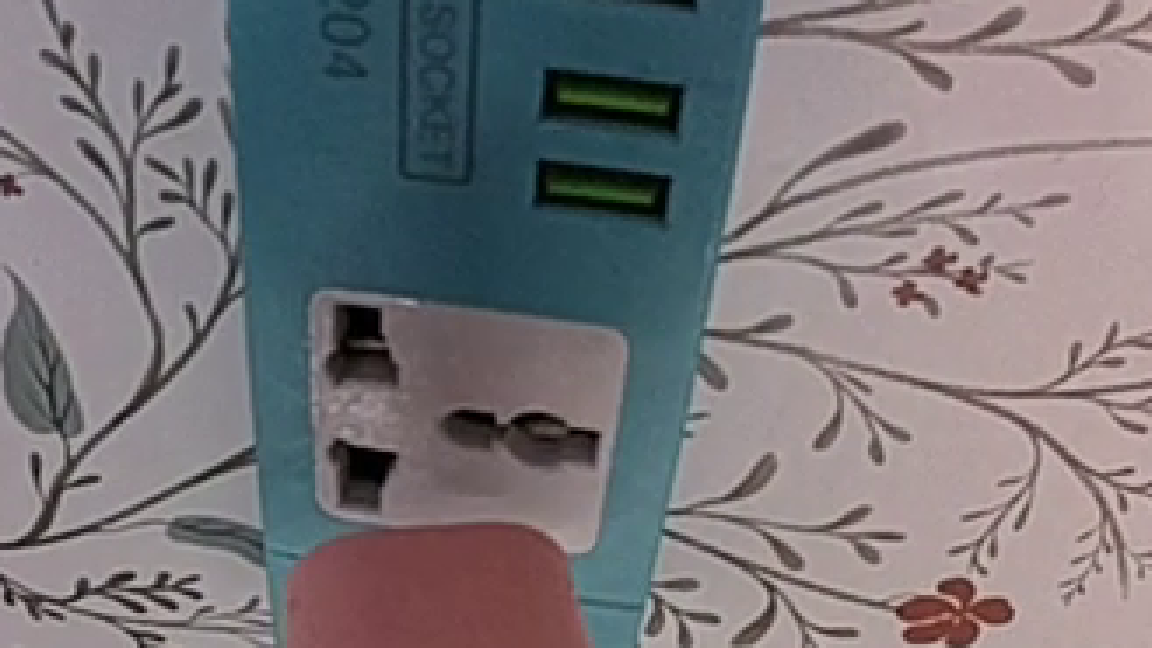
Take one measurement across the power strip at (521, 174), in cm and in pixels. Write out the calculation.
True size ~ 4.8 cm
Opposite edges: (236, 154), (729, 189)
Size in pixels = sqrt((729 - 236)**2 + (189 - 154)**2) = 494 px
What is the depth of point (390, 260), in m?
0.121
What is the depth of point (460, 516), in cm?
13.9
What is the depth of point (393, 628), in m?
0.094
